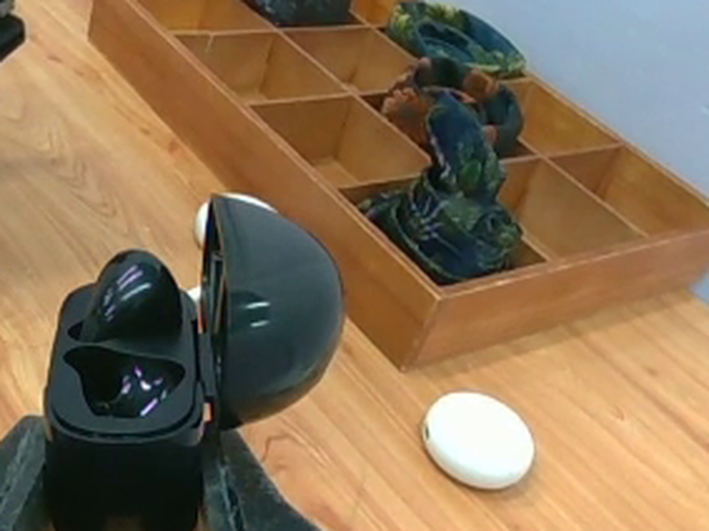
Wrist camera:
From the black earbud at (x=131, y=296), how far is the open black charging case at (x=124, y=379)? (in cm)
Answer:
1.4 cm
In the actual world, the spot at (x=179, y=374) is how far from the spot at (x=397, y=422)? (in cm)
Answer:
34.4 cm
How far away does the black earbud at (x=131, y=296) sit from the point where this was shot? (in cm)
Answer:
13.2 cm
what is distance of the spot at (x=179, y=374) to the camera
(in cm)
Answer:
12.4 cm
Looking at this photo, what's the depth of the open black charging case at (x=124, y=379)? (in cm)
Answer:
12.3 cm
